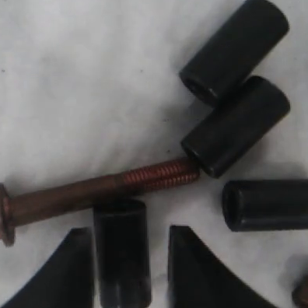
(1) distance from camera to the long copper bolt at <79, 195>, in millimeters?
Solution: roughly 128 mm
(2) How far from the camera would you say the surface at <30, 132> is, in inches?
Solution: roughly 5.1 in
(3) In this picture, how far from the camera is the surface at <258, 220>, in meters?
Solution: roughly 0.134 m
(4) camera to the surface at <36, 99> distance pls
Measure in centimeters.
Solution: roughly 12.8 cm
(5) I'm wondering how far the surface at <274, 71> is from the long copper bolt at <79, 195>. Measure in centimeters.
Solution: roughly 8.5 cm
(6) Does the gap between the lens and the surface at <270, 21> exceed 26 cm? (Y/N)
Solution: N
